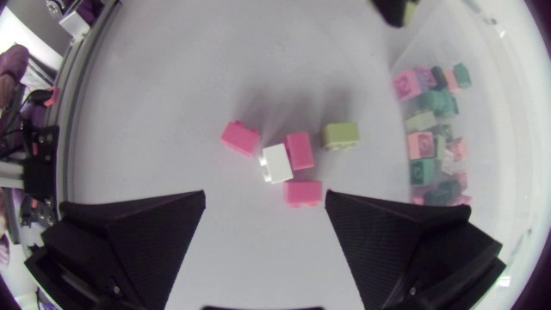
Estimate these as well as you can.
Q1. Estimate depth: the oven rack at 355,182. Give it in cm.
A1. Oven rack not visible

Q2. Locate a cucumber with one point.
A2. Not in view

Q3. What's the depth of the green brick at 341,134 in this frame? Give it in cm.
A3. 17.6 centimetres

